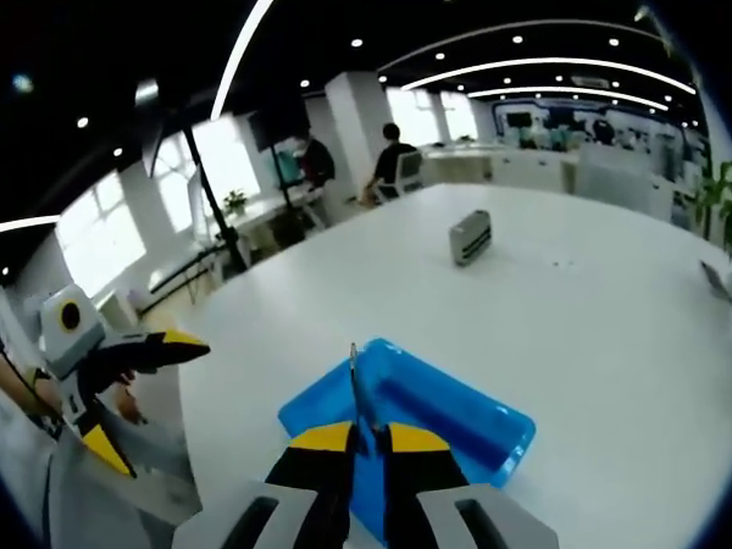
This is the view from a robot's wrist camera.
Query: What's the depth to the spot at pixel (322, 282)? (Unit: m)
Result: Roughly 0.506 m
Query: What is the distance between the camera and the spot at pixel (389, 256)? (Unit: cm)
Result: Roughly 53.4 cm
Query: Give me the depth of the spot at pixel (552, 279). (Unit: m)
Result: Roughly 0.327 m
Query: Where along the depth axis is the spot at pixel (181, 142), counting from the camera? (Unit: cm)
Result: Roughly 282.7 cm
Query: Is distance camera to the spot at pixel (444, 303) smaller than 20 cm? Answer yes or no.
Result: No
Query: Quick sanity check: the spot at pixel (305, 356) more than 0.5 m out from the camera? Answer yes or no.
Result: No
